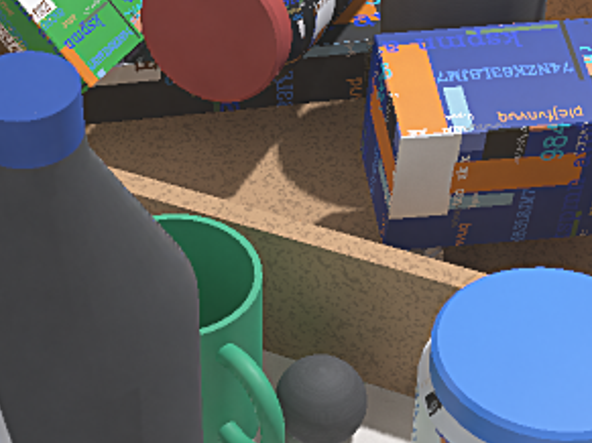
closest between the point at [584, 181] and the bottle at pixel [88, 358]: The bottle at pixel [88, 358]
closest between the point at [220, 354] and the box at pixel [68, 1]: The point at [220, 354]
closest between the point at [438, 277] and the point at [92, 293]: The point at [92, 293]
